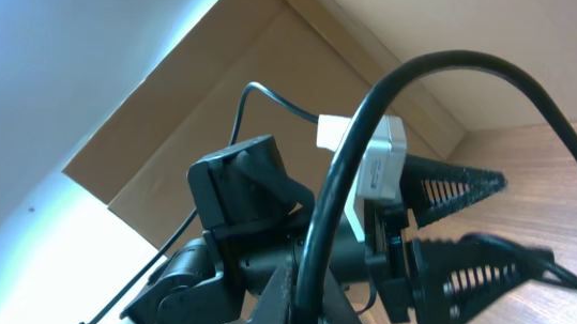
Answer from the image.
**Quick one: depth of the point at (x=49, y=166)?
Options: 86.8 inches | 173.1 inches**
86.8 inches

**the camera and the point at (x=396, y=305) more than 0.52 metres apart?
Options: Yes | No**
No

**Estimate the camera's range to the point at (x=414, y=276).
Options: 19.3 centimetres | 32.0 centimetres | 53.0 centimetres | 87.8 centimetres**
19.3 centimetres

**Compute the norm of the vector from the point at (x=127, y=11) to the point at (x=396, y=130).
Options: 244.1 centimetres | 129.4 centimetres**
244.1 centimetres

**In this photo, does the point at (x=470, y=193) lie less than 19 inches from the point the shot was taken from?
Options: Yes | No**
Yes

